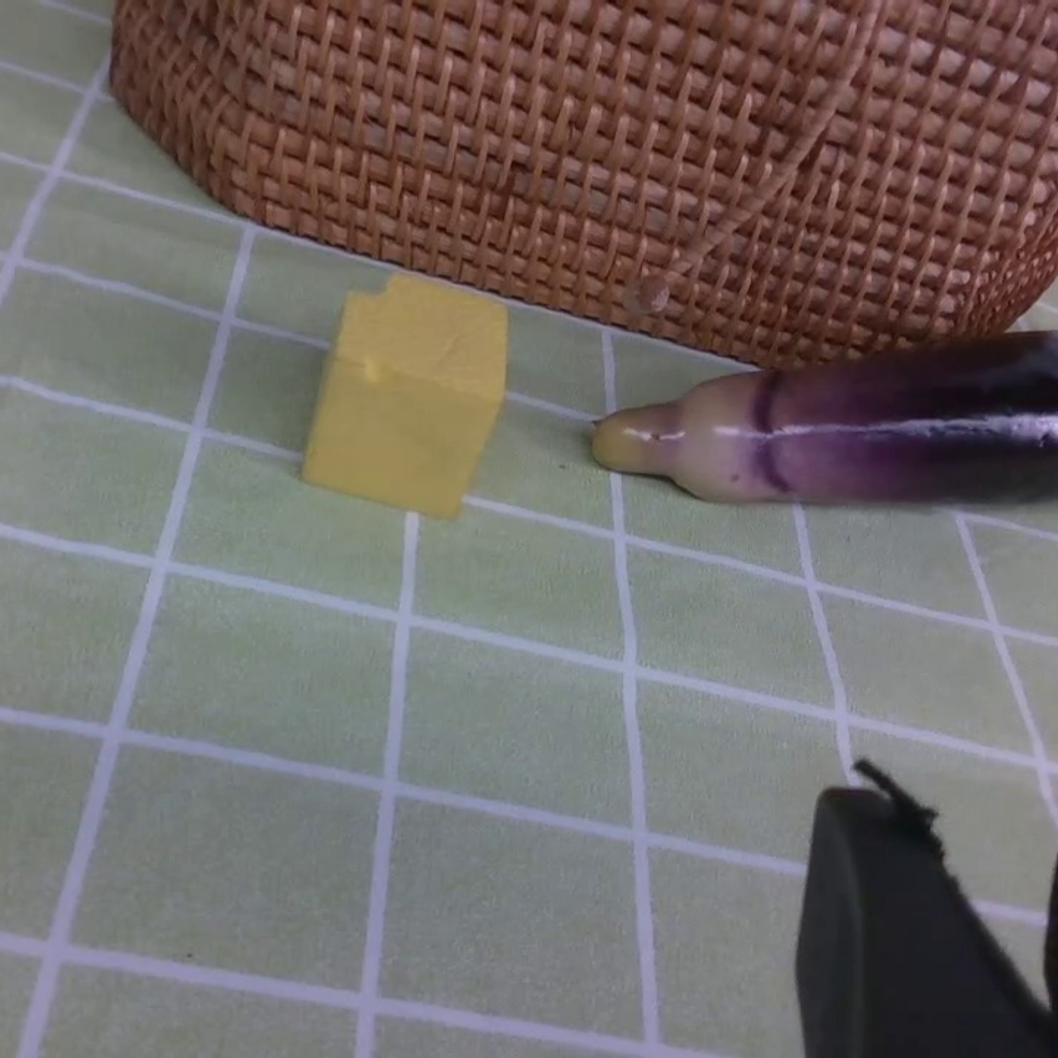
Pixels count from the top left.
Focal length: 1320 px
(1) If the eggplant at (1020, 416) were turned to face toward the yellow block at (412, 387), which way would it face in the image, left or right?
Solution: left
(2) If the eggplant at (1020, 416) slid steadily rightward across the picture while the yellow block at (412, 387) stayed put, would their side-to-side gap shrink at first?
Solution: no
